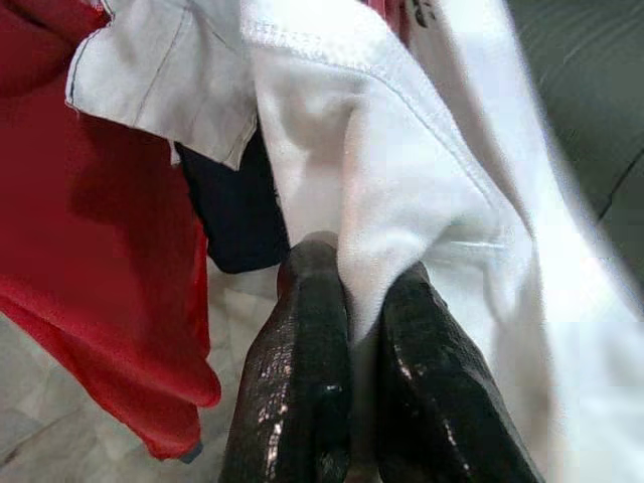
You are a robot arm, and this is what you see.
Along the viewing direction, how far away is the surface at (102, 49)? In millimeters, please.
189 mm
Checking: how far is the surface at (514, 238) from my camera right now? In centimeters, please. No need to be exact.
11 cm
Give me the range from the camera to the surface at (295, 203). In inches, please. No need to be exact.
4 in
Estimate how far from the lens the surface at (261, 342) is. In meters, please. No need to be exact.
0.06 m
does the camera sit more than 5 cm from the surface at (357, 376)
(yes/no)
yes
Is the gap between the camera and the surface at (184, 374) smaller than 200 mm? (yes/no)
no
